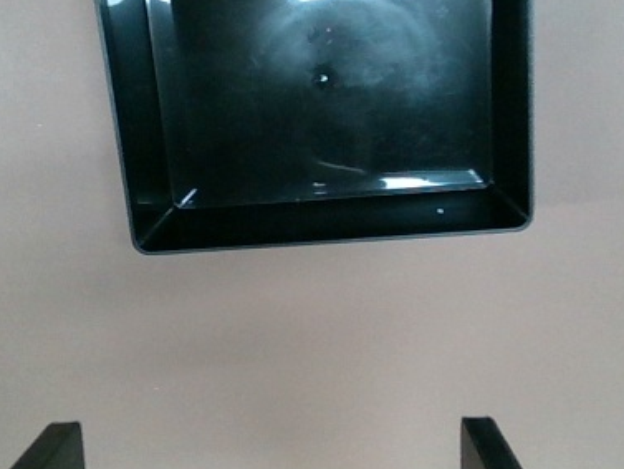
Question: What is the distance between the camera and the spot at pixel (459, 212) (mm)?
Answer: approx. 546mm

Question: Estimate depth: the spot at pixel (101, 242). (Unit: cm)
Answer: approx. 63.7cm

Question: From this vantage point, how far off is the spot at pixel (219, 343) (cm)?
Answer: approx. 66.0cm

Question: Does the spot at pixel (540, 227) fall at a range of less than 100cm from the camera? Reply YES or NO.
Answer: YES

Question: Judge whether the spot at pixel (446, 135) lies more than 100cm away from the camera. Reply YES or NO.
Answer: NO

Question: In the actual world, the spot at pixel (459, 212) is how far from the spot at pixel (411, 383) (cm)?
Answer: approx. 20.4cm

